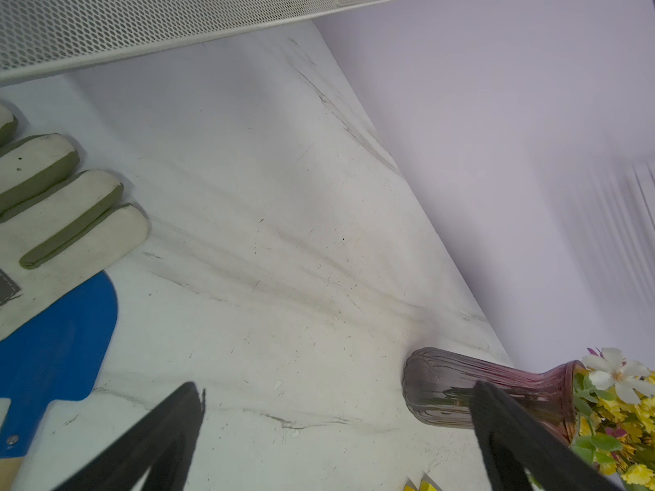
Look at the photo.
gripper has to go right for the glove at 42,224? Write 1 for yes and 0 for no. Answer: 0
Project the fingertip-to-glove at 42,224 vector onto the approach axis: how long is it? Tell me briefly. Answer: 13.6 centimetres forward.
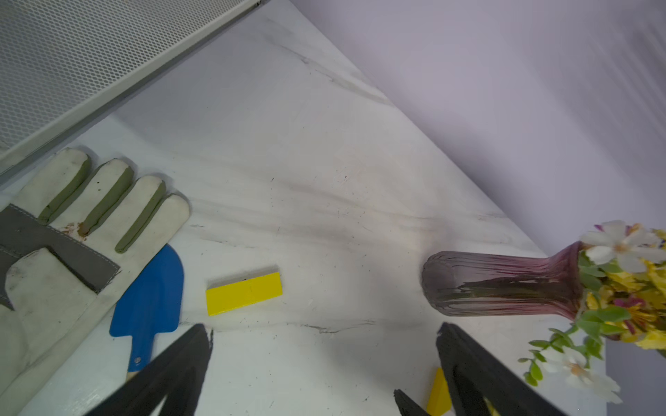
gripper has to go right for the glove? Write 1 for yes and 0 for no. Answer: 0
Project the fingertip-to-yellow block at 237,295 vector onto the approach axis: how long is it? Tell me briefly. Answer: 15.5 centimetres forward.
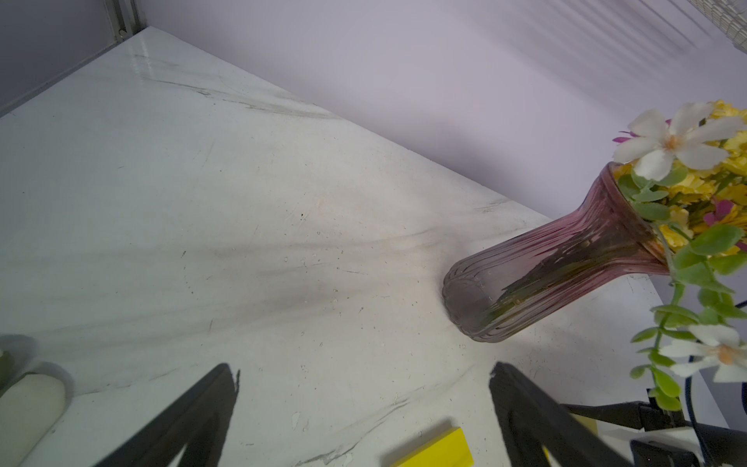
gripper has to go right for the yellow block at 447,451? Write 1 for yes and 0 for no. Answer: 1
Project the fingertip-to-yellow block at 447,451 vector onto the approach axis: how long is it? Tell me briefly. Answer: 7.6 centimetres forward.
